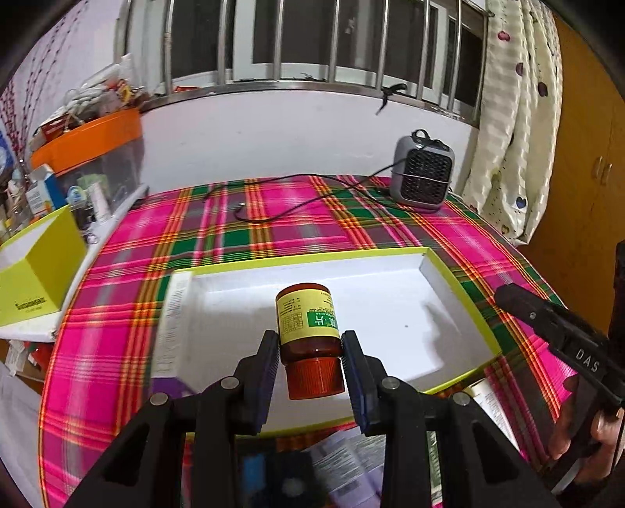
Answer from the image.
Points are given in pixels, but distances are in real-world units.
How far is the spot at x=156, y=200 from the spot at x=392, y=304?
Around 47.7 cm, point to point.
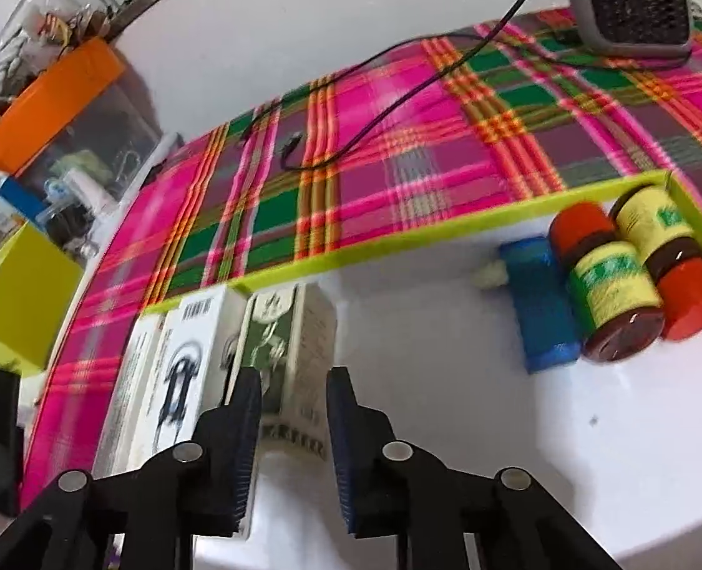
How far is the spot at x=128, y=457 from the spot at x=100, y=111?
Around 51.7 cm, point to point.
